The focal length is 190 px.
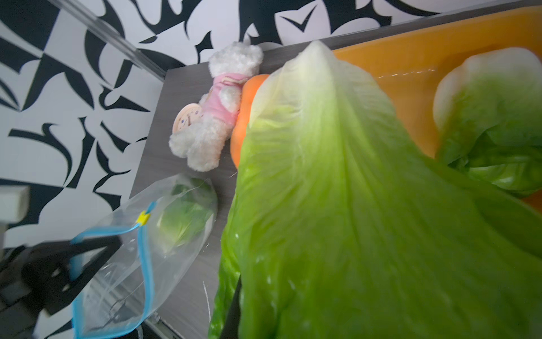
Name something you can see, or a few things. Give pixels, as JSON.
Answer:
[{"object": "lifted chinese cabbage", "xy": [338, 205]}]

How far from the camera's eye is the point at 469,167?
212mm

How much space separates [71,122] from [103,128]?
78 millimetres

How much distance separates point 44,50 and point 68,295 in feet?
2.079

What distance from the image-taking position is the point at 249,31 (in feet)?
1.627

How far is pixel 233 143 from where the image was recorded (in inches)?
16.67

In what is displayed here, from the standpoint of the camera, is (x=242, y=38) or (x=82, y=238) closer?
(x=82, y=238)

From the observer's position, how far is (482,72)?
0.230 metres

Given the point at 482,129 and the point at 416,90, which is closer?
the point at 482,129

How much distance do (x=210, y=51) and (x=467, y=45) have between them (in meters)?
0.592

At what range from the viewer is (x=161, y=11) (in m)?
0.503

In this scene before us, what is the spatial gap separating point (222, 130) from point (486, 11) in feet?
1.635

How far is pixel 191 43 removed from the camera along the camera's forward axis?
58.6cm

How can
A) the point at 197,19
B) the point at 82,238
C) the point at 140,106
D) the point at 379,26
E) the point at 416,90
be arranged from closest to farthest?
the point at 82,238
the point at 416,90
the point at 379,26
the point at 197,19
the point at 140,106

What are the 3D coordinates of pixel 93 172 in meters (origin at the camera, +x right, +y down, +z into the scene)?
(-0.556, 0.003, 0.630)

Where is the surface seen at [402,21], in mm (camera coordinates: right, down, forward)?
(285, -280, 381)

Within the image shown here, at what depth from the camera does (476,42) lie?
0.265 m

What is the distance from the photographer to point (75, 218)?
0.604 metres
